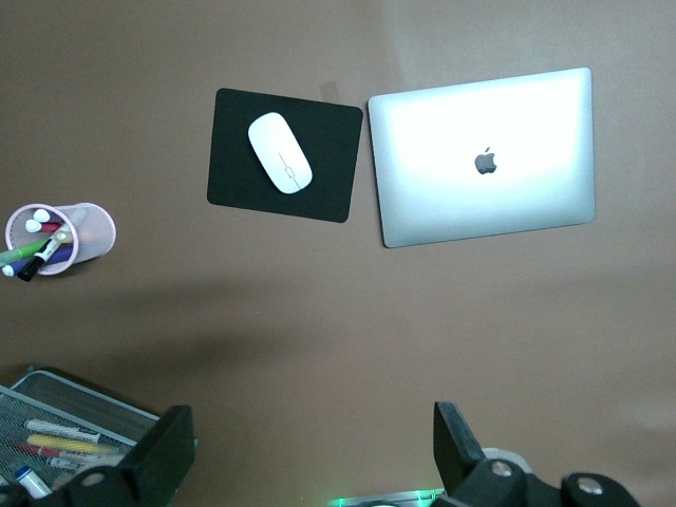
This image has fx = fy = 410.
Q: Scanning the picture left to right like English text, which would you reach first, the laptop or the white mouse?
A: the white mouse
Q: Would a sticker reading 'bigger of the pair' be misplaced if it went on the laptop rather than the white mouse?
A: no
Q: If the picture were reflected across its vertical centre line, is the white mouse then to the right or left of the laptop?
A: right
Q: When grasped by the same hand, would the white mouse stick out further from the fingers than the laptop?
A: no
